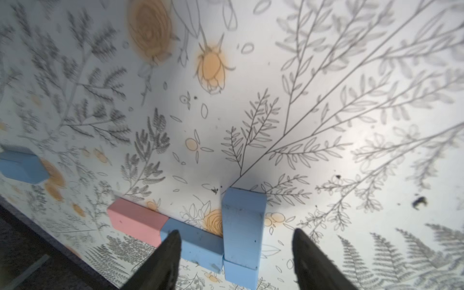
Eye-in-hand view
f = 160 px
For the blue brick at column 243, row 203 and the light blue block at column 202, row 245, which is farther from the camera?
light blue block
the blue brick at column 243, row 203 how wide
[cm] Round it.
3
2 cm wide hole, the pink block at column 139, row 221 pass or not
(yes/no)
No.
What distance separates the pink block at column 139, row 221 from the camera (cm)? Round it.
15
